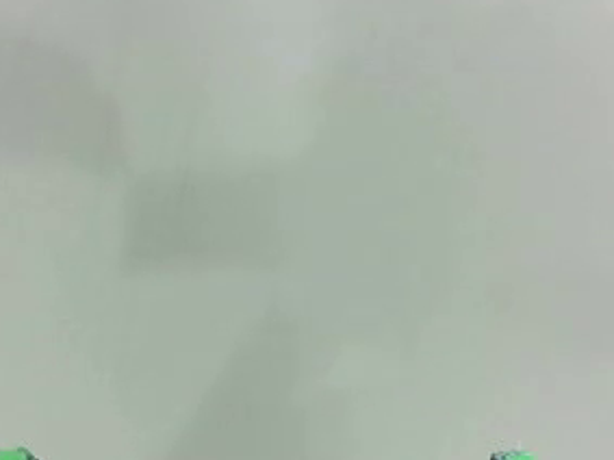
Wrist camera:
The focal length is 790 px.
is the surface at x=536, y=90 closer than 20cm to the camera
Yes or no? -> no
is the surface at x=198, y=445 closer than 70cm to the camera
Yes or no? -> yes
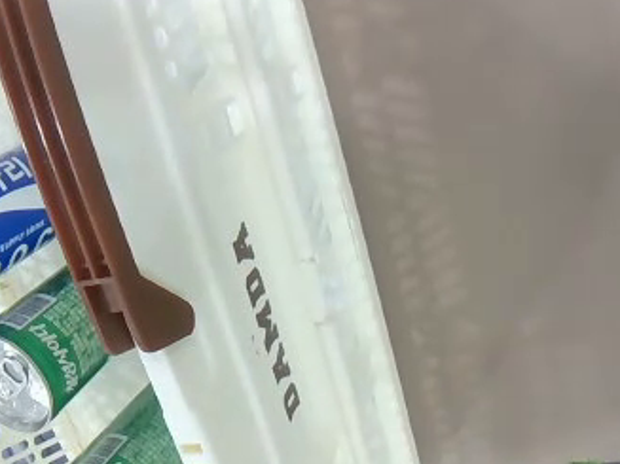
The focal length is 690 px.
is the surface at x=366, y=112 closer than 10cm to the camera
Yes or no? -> no
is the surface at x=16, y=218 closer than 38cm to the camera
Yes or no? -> yes
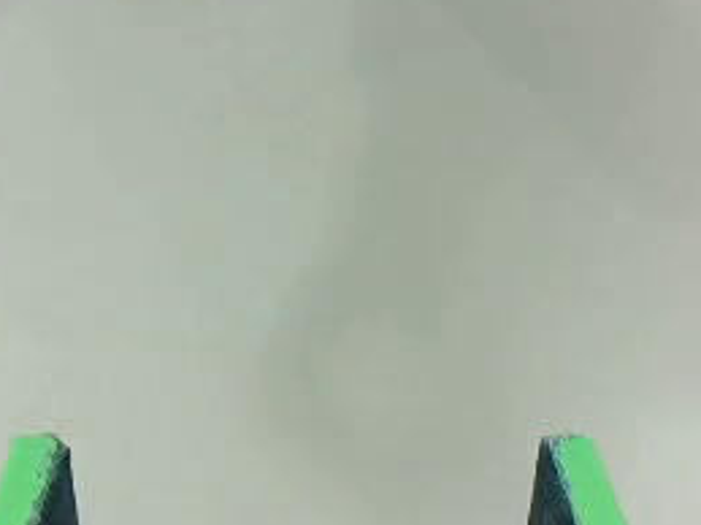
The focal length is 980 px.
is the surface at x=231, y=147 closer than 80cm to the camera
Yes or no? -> yes
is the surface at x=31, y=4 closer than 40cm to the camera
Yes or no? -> yes
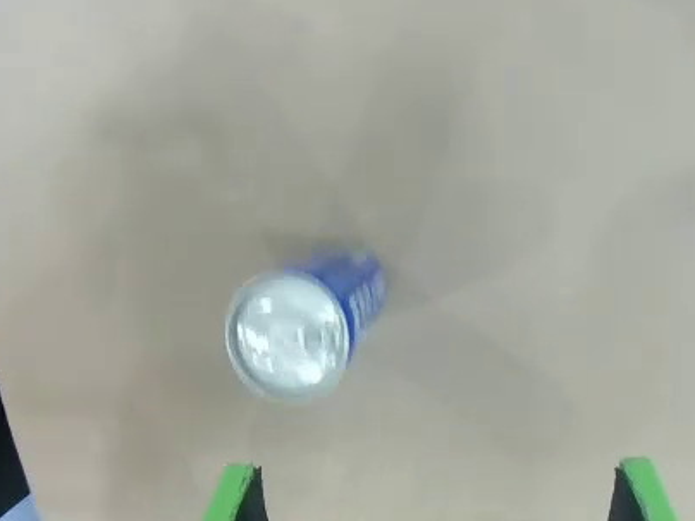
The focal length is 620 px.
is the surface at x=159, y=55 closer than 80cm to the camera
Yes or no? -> yes
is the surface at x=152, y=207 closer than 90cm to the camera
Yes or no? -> yes
